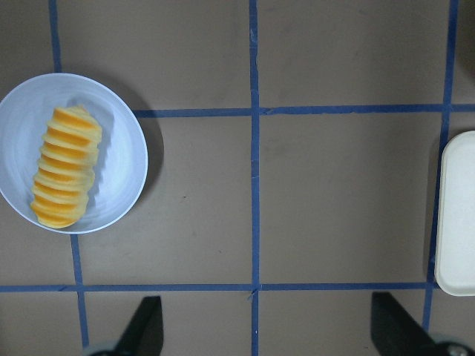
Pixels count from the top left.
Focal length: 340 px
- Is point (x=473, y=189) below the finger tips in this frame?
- No
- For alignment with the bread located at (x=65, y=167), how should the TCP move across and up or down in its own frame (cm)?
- Left 21.7 cm, up 4.8 cm
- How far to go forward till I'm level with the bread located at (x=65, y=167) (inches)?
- 9.8 in
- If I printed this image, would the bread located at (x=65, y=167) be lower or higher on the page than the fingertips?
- Higher
